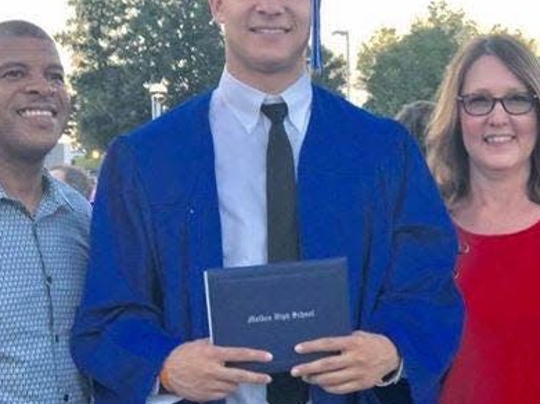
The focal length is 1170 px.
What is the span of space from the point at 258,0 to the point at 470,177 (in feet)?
2.36

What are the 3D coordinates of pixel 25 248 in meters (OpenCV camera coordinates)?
(-0.58, 0.11, 2.82)

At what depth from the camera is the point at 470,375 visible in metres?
2.73

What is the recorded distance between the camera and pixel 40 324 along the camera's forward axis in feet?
9.10

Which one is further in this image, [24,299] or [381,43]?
[381,43]

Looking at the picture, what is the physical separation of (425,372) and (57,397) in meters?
0.88

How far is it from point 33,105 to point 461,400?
1.26m

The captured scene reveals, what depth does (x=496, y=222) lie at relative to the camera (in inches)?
114

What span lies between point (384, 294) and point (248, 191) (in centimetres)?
40

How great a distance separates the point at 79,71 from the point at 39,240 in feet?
168

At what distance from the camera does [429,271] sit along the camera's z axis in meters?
2.67

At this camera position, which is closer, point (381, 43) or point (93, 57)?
point (93, 57)

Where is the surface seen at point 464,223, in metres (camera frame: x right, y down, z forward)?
(0.49, 0.05, 2.93)

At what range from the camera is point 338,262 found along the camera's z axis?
241 cm

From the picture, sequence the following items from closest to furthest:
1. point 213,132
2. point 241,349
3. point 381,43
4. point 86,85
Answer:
point 241,349, point 213,132, point 86,85, point 381,43

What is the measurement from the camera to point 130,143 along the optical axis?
9.15 feet

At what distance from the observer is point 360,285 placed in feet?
8.80

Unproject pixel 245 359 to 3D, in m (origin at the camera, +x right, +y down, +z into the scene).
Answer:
(-0.05, 0.32, 2.38)

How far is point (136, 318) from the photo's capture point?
2.59m

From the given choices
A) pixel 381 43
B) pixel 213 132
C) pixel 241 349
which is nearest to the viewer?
pixel 241 349

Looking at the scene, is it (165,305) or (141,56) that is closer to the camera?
(165,305)

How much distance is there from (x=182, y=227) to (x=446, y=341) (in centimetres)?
65

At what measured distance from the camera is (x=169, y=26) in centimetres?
5280
